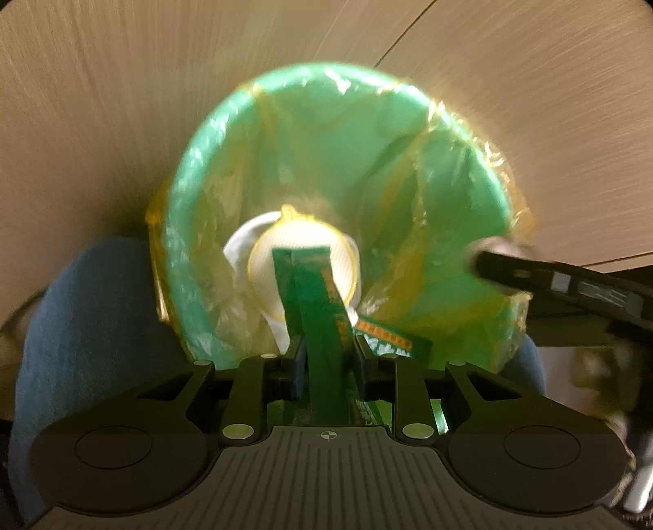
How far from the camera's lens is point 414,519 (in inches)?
1.39

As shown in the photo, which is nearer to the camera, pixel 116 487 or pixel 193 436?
pixel 116 487

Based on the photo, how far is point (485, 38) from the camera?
17.2cm

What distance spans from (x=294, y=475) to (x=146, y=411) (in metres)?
0.041

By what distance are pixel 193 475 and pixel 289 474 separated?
1.9 centimetres

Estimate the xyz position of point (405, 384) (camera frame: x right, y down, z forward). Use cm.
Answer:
(2.3, 3.4, 8.3)

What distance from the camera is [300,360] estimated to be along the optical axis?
0.371 feet

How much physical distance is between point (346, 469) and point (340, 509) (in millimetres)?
10

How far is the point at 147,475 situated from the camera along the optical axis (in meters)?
0.040

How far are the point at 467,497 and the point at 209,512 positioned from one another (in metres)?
0.044

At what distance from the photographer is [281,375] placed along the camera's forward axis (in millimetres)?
97

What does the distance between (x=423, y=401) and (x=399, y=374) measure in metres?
0.018

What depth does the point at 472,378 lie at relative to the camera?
0.082m

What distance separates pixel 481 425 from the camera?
0.056 m

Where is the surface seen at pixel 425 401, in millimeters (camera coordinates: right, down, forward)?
(27, 36, 73)

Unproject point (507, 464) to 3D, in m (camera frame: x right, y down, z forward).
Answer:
(0.036, 0.039, 0.043)

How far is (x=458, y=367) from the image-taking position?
0.088 meters

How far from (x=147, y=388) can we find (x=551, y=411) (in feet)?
0.355

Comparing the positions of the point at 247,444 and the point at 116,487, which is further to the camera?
the point at 247,444

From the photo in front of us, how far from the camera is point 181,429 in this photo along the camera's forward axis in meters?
0.056
